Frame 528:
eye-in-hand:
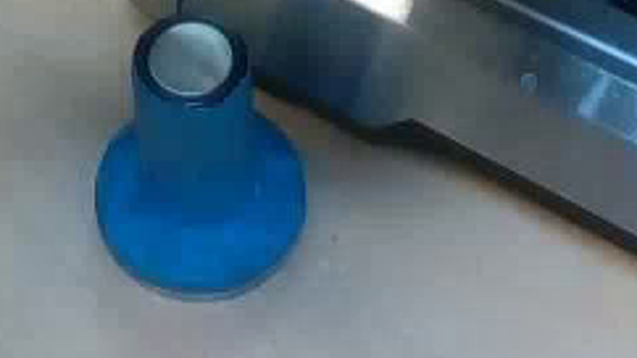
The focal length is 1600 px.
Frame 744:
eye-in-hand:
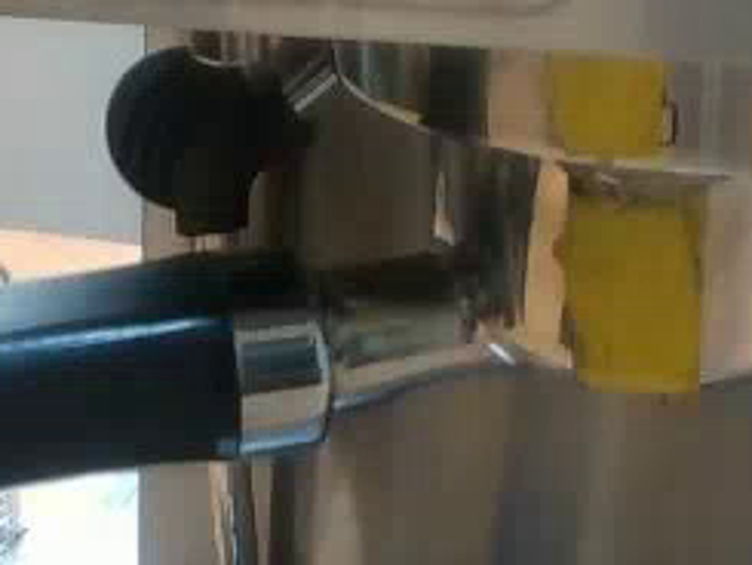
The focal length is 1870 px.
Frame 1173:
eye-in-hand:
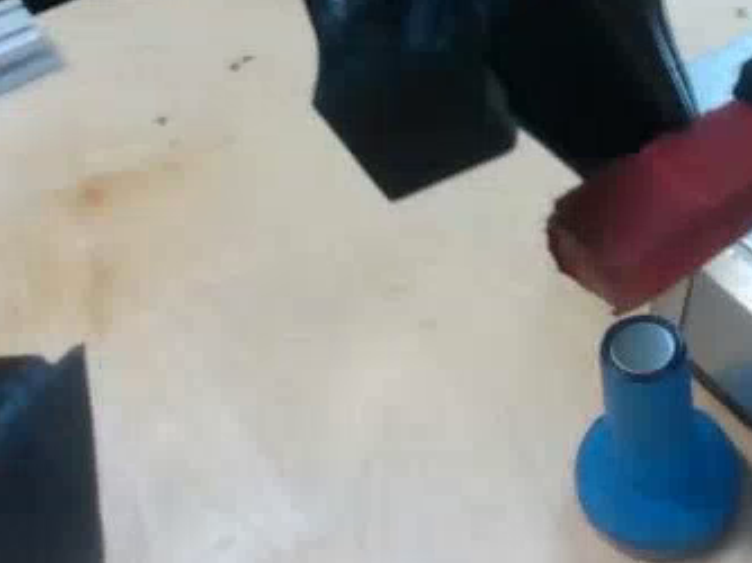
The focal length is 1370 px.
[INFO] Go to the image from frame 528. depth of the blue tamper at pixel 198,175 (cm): 35
